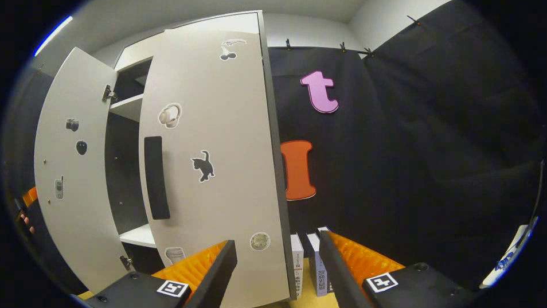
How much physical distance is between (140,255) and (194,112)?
1.972ft

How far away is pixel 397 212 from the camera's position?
0.794 m

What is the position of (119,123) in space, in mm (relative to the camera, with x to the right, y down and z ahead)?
(-529, -126, 461)

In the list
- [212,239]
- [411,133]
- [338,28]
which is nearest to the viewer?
[212,239]

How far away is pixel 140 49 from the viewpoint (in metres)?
0.403

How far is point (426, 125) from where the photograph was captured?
0.683 meters

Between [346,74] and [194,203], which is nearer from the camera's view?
[194,203]

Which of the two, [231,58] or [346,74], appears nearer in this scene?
[231,58]

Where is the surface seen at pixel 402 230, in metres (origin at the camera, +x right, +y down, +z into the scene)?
(0.710, 0.469, 0.742)

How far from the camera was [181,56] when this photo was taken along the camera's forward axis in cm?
38.3

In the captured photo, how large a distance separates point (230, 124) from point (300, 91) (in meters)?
0.654

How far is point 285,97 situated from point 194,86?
590 mm

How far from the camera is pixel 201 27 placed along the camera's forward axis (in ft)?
1.354

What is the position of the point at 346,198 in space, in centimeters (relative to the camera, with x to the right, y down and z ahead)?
(36.3, 25.1, 84.1)

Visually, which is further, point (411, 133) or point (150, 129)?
point (411, 133)

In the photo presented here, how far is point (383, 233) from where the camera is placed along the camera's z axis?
2.639 feet

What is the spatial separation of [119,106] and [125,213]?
397 millimetres

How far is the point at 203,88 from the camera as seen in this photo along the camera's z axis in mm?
372

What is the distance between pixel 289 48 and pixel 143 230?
127.5 cm

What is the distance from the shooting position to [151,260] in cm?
48.1

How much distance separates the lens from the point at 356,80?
933 mm

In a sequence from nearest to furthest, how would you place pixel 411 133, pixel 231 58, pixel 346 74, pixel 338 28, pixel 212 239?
pixel 212 239, pixel 231 58, pixel 411 133, pixel 346 74, pixel 338 28

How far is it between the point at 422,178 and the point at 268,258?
2.783 feet
